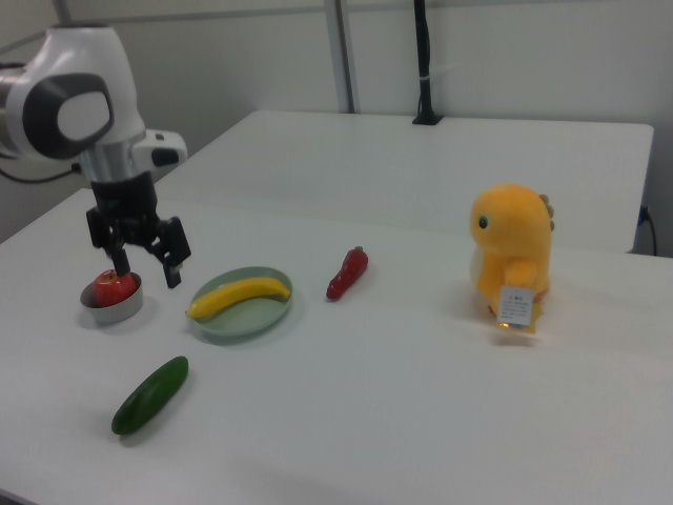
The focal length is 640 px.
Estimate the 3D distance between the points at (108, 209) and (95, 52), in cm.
19.8
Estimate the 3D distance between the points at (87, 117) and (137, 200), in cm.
14.6
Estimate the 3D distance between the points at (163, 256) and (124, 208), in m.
0.08
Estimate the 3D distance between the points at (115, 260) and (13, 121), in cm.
28.7
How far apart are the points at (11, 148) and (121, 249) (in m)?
0.25
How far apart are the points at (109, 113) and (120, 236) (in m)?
0.20
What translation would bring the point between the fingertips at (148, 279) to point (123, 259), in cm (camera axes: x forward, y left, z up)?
0.9, 3.9, 2.8
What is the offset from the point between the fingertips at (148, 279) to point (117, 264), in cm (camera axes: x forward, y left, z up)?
-0.1, 4.5, 2.1
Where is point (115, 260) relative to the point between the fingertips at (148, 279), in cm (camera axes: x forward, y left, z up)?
-0.5, 4.6, 2.7
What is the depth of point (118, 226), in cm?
85.1
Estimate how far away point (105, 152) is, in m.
0.76
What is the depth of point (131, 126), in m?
0.77
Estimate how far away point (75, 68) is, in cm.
69.2
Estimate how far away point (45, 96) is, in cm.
65.4
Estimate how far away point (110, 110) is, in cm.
72.3
